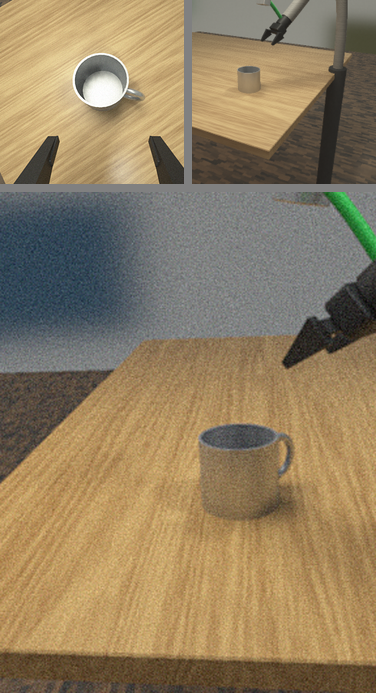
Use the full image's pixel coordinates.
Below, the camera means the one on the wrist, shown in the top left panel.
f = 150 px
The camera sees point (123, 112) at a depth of 31.3 cm.
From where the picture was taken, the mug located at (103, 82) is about 32.6 cm away.
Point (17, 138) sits 32.6 cm from the camera.
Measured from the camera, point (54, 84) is 34.2 cm away.
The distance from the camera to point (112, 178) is 29.1 cm.
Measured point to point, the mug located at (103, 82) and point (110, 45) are 9.1 cm apart.
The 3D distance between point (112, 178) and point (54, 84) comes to 22.6 cm.
